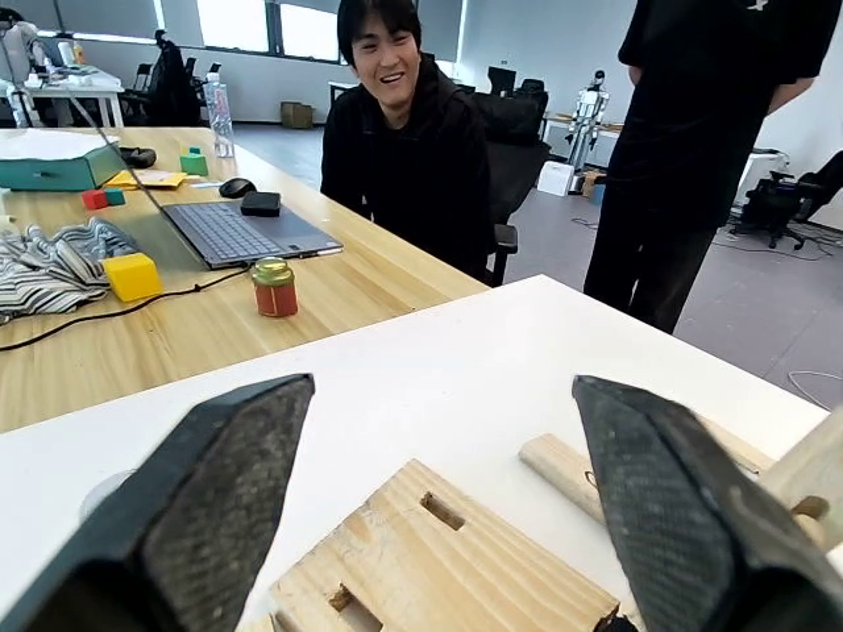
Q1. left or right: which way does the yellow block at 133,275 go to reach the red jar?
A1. Right.

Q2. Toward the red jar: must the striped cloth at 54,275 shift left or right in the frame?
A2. Right.

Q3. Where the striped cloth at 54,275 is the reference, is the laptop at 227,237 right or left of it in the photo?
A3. Right.

